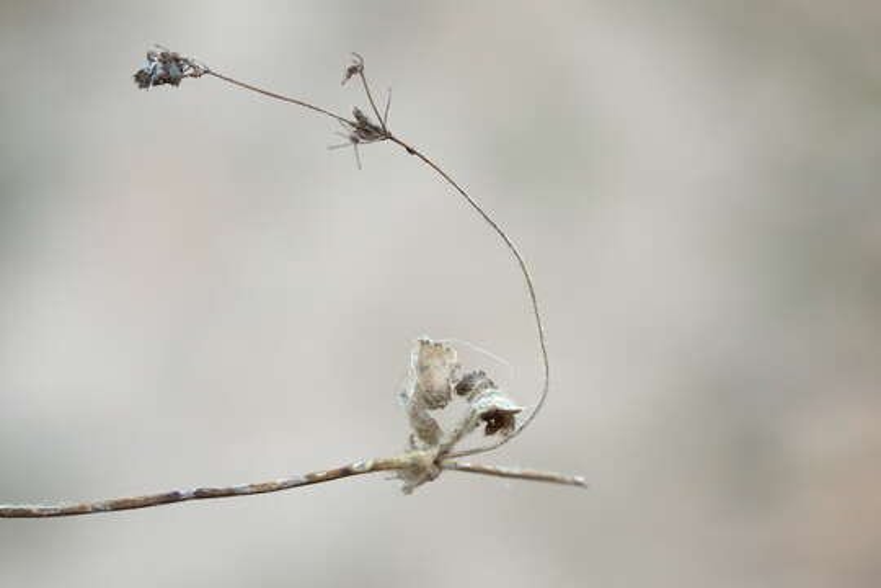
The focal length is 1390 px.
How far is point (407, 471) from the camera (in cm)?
15.0
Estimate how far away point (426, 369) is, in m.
0.16
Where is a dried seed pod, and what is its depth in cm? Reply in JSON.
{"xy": [167, 69], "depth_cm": 15.8}
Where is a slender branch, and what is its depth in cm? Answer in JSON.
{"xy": [477, 208], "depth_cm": 14.9}
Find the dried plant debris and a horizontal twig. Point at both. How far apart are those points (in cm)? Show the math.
Dried plant debris: at (439, 396), depth ≈ 15.7 cm
Horizontal twig: at (516, 472), depth ≈ 14.3 cm
Difference across the image ≈ 1.1 cm
Depth difference = 15.7 - 14.3 = 1.4 cm
Straight-line distance = √(difference across the image² + depth difference²) = √(1.1² + 1.4²) = 1.8 cm
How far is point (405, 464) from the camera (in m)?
0.15
